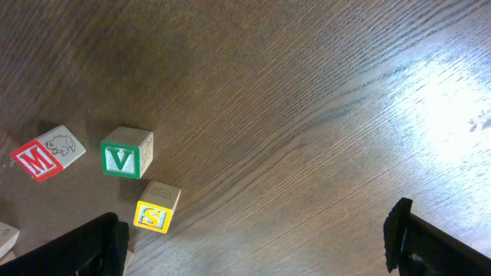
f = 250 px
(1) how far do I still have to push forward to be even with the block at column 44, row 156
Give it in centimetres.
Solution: The approach depth from the fingertips to the block at column 44, row 156 is about 9.6cm.
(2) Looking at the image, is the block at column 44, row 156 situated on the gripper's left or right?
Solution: To line up with the block at column 44, row 156, the gripper must shift left.
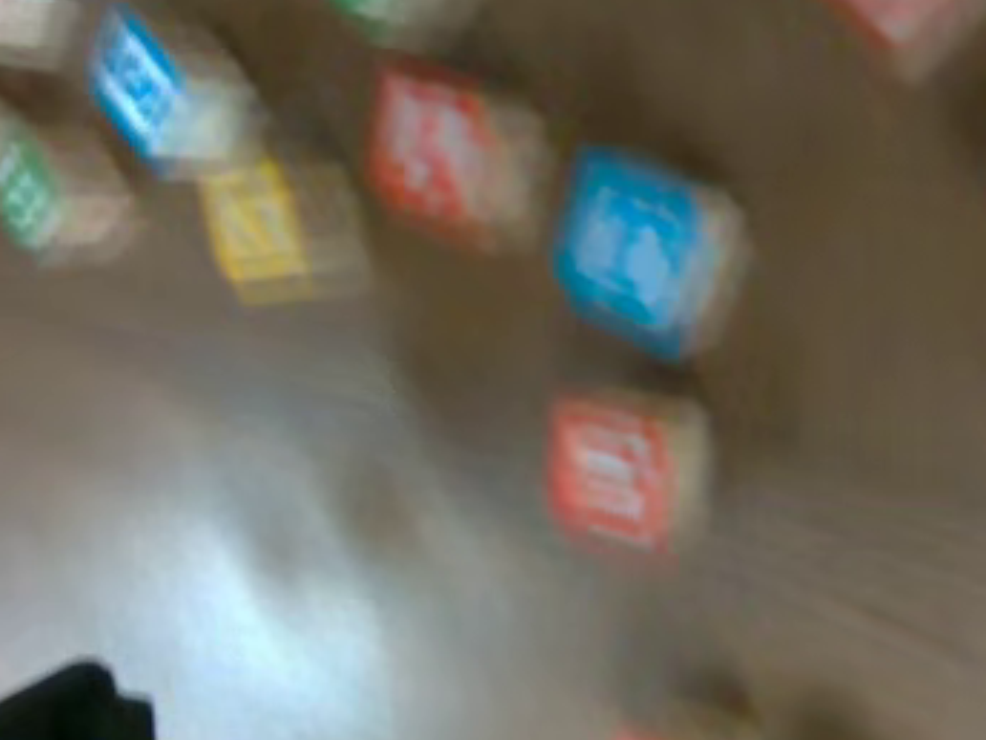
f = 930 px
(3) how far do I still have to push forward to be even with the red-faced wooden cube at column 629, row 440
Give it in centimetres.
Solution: The approach depth from the fingertips to the red-faced wooden cube at column 629, row 440 is about 12.9cm.
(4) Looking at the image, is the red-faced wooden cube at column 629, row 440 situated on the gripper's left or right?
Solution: To line up with the red-faced wooden cube at column 629, row 440, the gripper must shift right.
